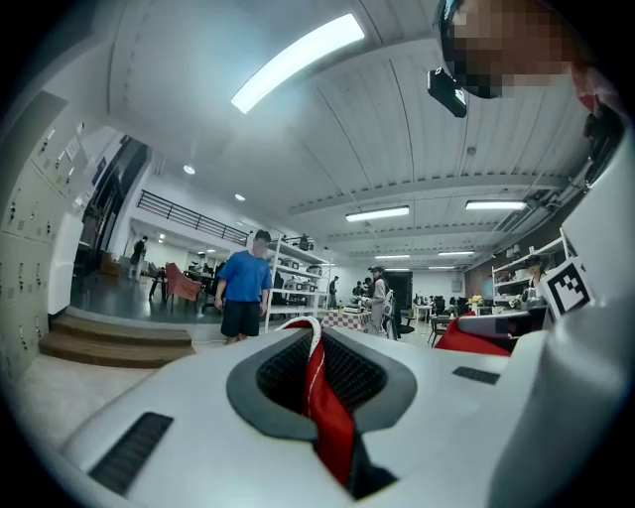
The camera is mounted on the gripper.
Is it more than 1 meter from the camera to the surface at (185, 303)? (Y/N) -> Y.
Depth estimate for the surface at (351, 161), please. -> The depth is 1.96 meters.
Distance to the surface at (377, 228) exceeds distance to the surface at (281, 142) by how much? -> Roughly 2.29 meters.
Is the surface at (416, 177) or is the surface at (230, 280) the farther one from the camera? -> It would be the surface at (416, 177).
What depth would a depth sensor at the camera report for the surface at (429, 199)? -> Estimated at 2.45 meters.
